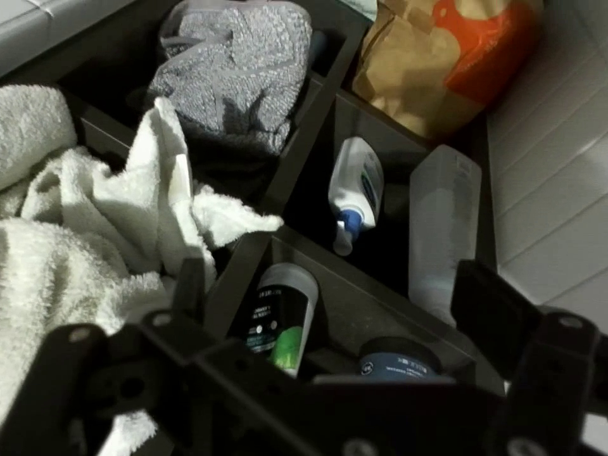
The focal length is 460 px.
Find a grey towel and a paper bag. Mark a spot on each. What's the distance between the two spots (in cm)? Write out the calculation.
Grey towel: at (244, 75), depth ≈ 47.5 cm
Paper bag: at (408, 63), depth ≈ 59.8 cm
Offset in the image plane ≈ 21.8 cm
Depth offset = 59.8 - 47.5 = 12.3 cm
Distance = sqrt(offset in the image plane^2 + depth offset^2) = sqrt(21.8^2 + 12.3^2) = 25.0 cm
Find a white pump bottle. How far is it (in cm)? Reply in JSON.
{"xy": [358, 178], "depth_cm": 51.9}
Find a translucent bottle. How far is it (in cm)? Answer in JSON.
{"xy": [443, 222], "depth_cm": 46.9}
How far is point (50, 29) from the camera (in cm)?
37.5
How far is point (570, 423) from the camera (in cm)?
7.5
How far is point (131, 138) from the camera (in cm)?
35.7
